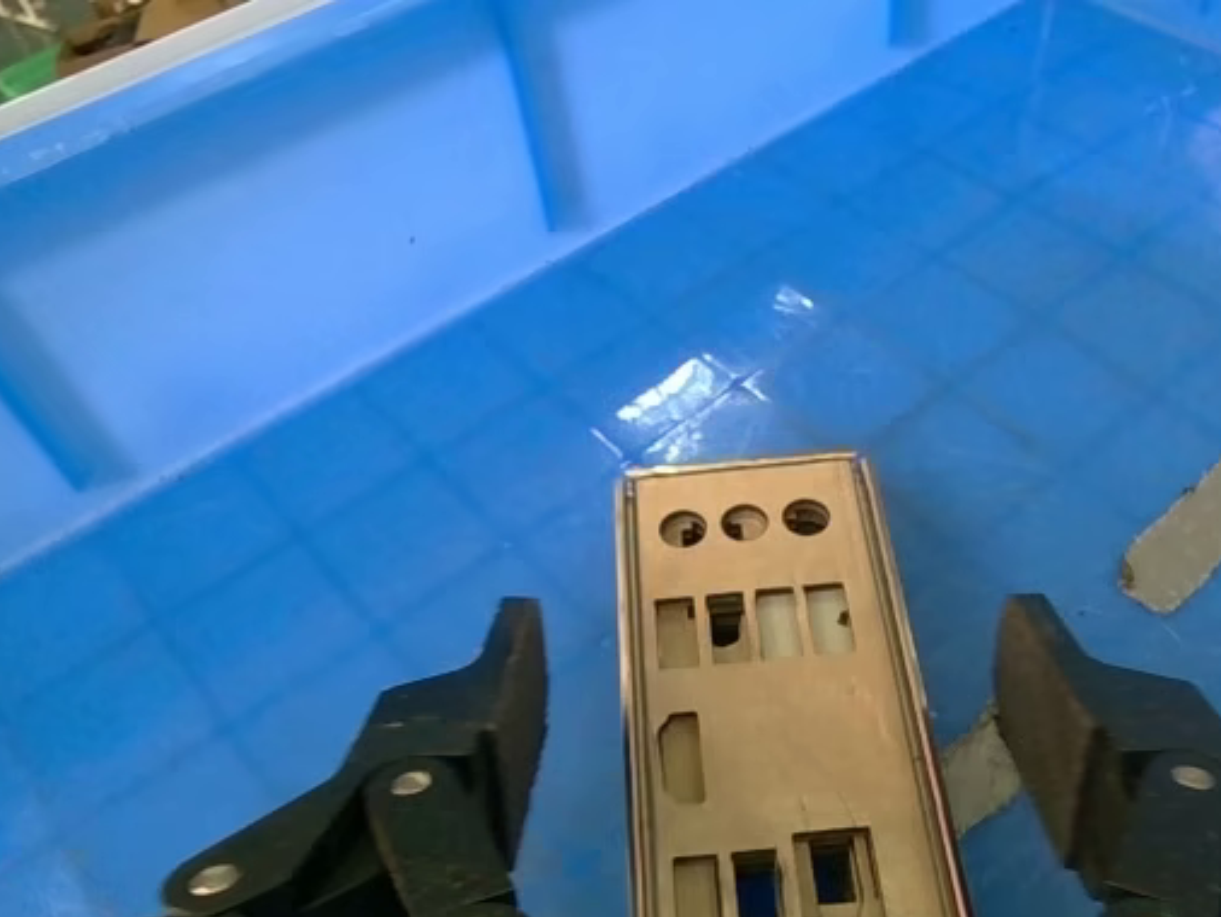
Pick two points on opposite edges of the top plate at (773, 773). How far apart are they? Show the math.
Actual span ≈ 4.9 cm
Opposite edges: (628, 786), (936, 773)
Apparent span = √((936 - 628)² + (786 - 773)²) = 308 px
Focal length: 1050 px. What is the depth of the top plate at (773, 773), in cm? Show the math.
Depth = focal length × actual span / apparent span = 1050 × 4.9 / 308 = 16.7 cm
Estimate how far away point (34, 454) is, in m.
0.212
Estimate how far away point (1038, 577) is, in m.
0.207
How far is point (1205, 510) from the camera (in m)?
0.215
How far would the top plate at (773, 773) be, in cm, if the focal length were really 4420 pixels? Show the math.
Depth = focal length × actual span / apparent span = 4420 × 4.9 / 308 = 70.3 cm
